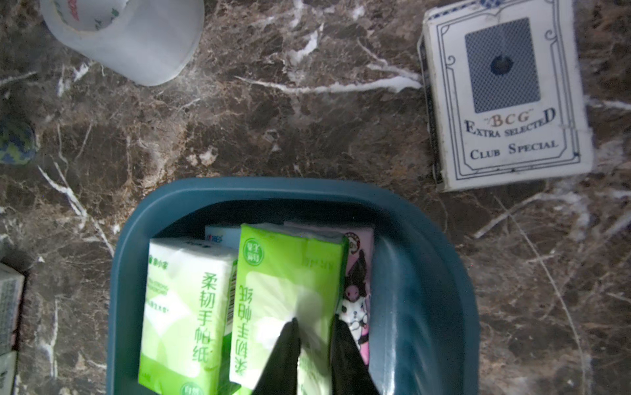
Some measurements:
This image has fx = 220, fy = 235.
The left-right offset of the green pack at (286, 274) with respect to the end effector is 1 cm left.
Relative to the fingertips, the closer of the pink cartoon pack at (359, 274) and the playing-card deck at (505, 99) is the pink cartoon pack.
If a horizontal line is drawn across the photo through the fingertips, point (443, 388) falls below it.
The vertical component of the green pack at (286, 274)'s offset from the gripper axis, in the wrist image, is 2 cm up.
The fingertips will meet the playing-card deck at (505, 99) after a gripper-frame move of 10 cm right, 8 cm up and 6 cm forward.
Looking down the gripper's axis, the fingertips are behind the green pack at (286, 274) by 1 cm.
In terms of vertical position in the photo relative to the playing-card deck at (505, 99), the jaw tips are further down.
